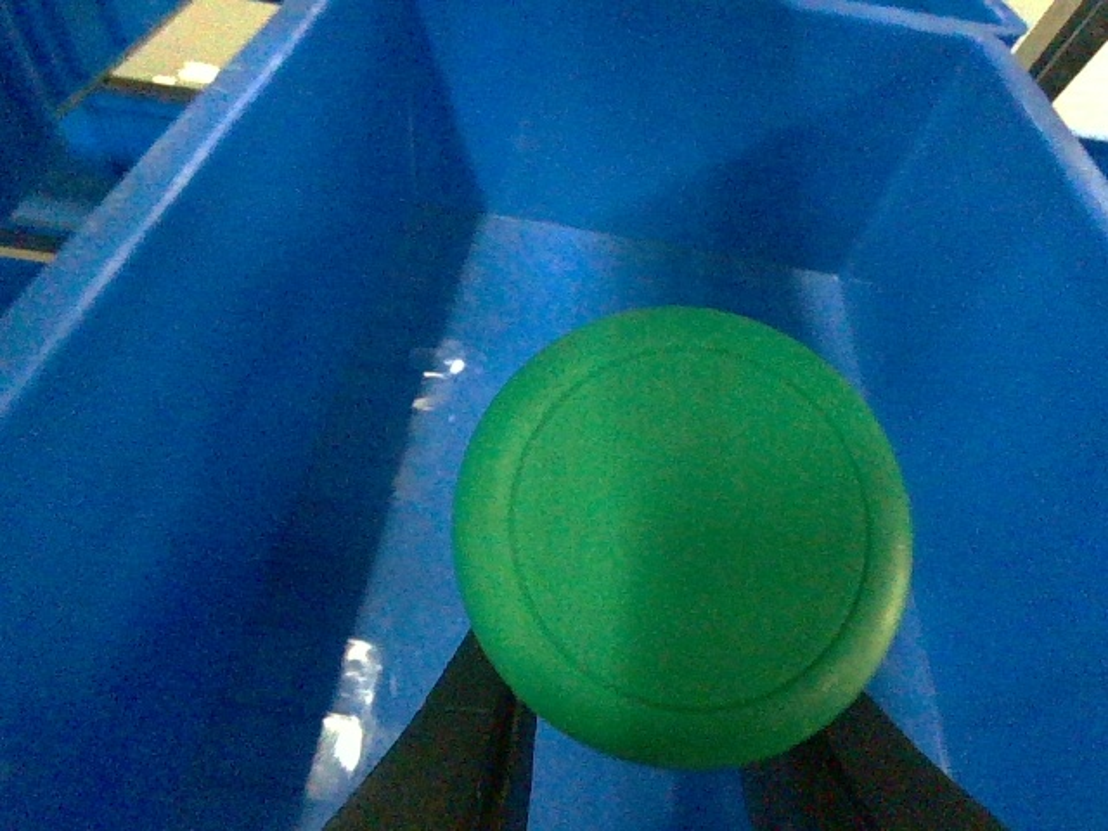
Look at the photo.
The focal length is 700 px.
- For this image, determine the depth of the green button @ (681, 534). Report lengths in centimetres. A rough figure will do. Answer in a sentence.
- Relative to the camera, the green button @ (681, 534) sits at a depth of 6 centimetres.
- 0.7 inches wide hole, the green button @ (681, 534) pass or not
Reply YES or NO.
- NO
